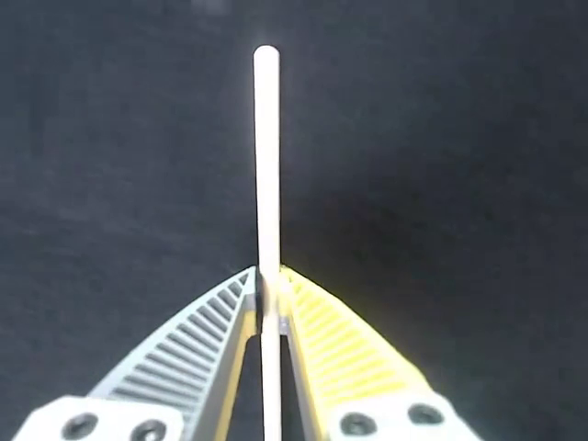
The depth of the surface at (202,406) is 7.9 cm.
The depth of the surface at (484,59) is 9.7 cm.
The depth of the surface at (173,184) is 11.0 cm.
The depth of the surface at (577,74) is 9.9 cm.
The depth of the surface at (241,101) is 10.3 cm.
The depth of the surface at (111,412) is 7.2 cm.
